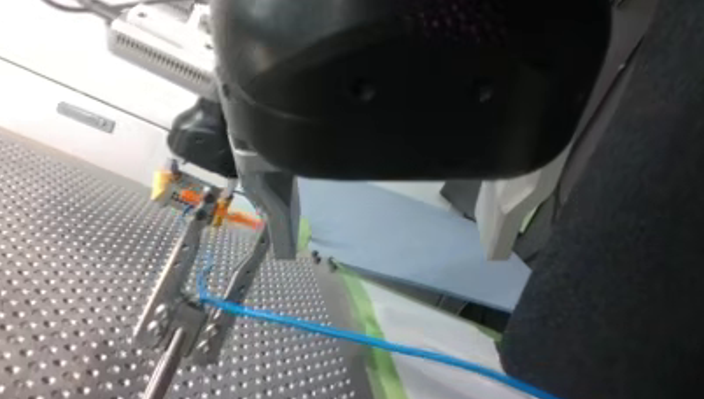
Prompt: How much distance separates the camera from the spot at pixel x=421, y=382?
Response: 56.6 centimetres

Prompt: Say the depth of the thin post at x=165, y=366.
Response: 20.3 centimetres

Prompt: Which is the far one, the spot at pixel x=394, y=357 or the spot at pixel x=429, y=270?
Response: The spot at pixel x=429, y=270

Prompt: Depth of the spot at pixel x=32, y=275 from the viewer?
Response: 41.3 centimetres

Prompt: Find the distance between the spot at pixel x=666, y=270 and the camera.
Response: 71.4 centimetres

